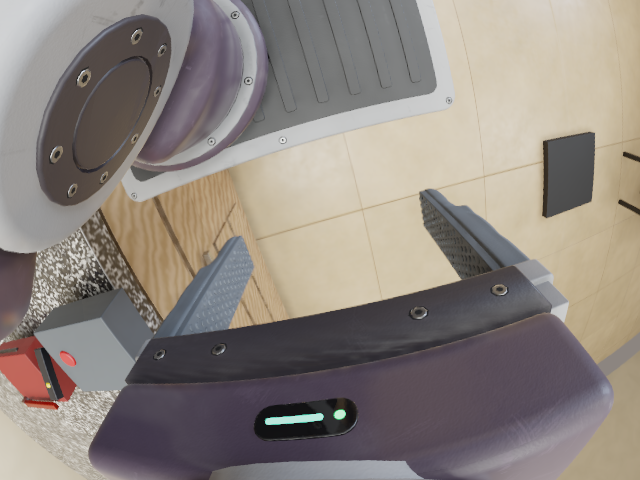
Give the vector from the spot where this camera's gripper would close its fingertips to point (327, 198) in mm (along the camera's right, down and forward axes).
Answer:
(23, -165, 1063)

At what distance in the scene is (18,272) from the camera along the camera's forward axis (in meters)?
0.053

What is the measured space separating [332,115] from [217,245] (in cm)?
71.0

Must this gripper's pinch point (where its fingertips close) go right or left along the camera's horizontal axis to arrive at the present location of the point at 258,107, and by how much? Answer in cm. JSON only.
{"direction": "left", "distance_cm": 4.7}

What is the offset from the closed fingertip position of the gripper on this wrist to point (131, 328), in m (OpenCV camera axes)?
(-0.233, 0.112, 0.123)

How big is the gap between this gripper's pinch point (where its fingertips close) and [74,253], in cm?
36.1

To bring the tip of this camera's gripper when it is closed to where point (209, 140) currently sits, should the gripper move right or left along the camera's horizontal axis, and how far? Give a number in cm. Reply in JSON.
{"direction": "left", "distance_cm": 7.4}

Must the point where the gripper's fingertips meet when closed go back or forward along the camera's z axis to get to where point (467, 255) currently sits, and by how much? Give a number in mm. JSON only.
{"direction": "back", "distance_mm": 75}

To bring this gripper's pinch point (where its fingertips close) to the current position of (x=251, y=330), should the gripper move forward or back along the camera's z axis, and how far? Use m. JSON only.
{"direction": "back", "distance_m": 0.108}

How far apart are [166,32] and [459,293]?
0.097 m

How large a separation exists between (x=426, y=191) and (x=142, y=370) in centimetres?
16.1

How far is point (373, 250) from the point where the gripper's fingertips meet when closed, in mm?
1212

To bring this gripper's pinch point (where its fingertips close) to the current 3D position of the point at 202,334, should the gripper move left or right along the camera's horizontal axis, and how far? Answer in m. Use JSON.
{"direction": "left", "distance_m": 0.041}

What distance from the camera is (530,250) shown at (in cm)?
145.9

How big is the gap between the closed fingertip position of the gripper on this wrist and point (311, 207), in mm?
1084

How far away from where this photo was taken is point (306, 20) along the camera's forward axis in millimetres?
162

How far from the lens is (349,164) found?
1.192 meters

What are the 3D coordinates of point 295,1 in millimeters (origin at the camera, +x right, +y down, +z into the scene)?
(-16, -152, 154)

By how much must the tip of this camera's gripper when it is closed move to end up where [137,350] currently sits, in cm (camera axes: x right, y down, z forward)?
(-22.6, 13.8, 12.0)

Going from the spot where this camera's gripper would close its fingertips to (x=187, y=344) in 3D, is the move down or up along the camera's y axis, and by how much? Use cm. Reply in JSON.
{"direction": "down", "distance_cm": 3.5}
